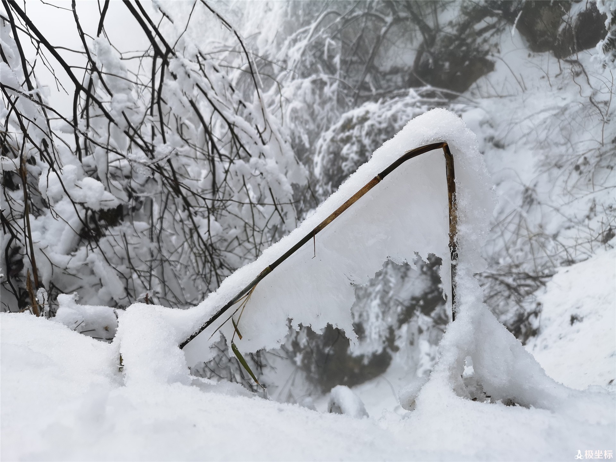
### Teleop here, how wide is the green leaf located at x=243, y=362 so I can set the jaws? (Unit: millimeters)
9

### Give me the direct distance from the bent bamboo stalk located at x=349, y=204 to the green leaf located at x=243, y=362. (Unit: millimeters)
295

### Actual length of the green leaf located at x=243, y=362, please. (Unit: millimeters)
84

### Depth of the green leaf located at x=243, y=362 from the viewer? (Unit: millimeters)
632

